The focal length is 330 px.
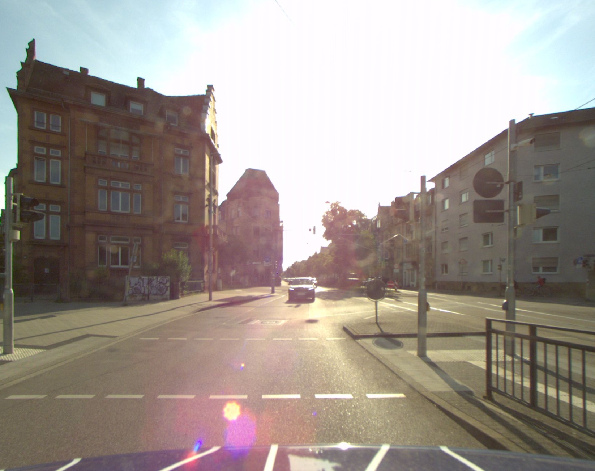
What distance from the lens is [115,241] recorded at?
2150cm

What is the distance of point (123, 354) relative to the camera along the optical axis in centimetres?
688

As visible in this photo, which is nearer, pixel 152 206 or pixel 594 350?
pixel 594 350

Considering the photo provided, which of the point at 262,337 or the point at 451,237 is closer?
the point at 262,337

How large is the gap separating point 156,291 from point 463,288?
36.0 metres

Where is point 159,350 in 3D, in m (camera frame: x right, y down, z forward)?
(-3.31, 2.72, 7.31)

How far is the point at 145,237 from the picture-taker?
73.2 ft

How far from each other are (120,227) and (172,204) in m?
4.83

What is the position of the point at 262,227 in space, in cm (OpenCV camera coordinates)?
(-660, -128, 5981)

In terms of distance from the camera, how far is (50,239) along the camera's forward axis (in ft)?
68.3

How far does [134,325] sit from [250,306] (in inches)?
325

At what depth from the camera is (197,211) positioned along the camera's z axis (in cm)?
2646

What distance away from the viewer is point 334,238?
1854 inches

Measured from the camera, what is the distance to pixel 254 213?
194 ft

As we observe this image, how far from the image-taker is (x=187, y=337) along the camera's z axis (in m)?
8.95

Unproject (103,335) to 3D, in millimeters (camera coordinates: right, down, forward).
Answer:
(-5621, 2858, 8793)

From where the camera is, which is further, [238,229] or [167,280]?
[238,229]

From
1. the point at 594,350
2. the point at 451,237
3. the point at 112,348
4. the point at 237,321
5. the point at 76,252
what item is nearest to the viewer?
the point at 112,348

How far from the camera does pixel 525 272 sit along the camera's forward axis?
107 feet

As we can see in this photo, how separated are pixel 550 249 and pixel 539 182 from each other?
635 cm

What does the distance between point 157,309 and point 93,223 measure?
32.8 feet

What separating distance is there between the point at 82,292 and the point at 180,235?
9682mm

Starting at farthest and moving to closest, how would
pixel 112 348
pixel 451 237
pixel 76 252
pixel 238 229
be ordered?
pixel 238 229 → pixel 451 237 → pixel 76 252 → pixel 112 348
